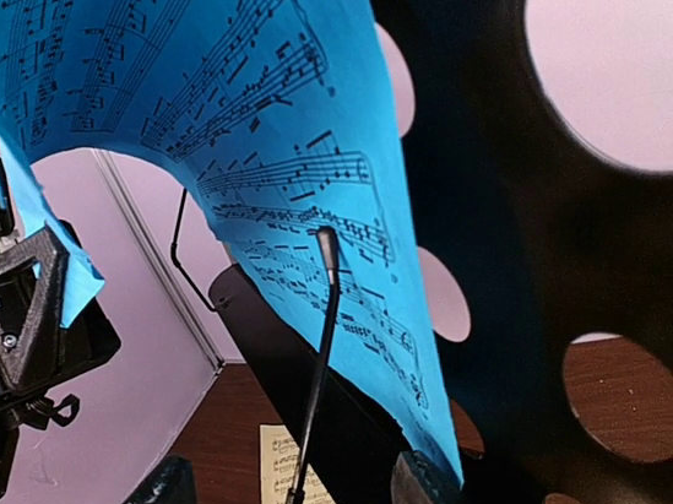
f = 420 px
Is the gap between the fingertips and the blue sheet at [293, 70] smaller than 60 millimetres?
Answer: no
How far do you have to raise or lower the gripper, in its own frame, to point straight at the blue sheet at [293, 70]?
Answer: 89 millimetres up
